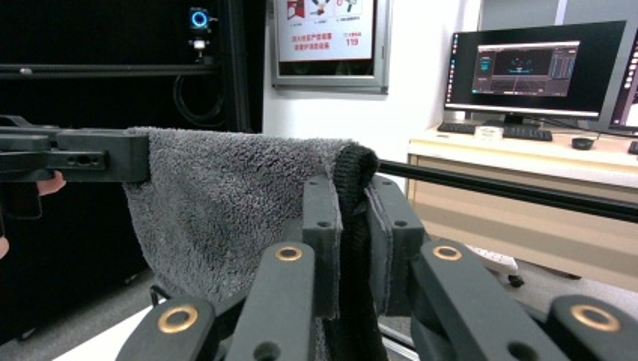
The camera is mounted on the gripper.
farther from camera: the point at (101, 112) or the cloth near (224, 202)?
the point at (101, 112)
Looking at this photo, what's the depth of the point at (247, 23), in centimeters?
134cm
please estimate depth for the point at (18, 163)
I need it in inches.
5in
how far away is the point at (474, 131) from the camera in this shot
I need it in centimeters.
134cm
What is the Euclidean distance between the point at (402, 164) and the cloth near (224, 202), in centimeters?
97cm
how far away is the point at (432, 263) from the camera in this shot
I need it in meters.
0.07m
